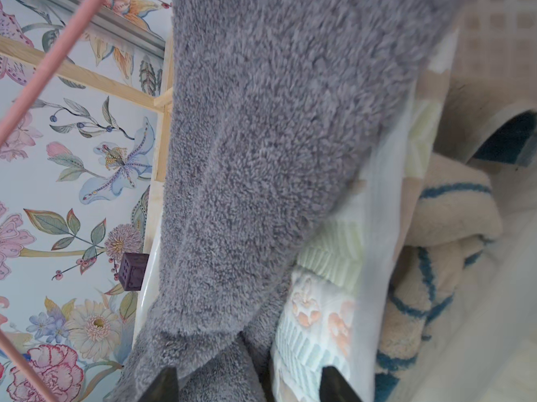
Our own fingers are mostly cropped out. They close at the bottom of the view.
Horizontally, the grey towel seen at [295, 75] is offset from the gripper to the right.
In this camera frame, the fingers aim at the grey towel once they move up.
